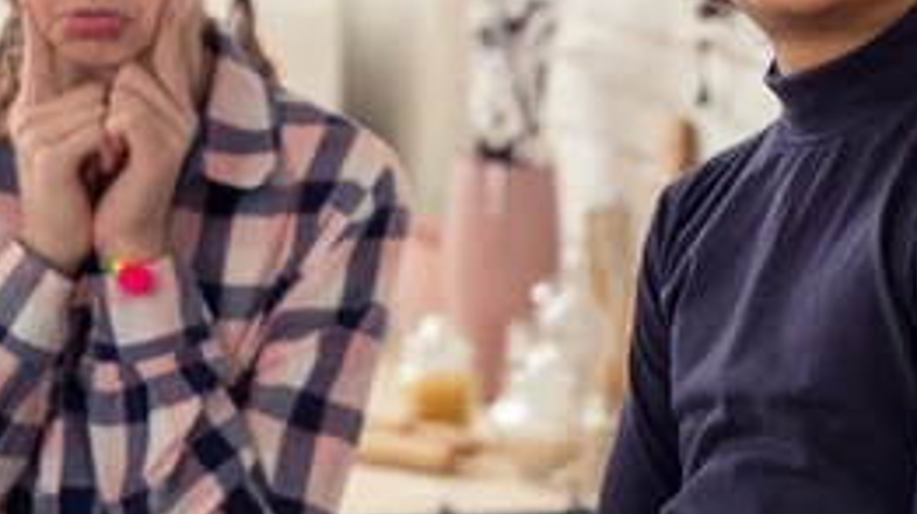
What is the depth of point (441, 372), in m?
3.271
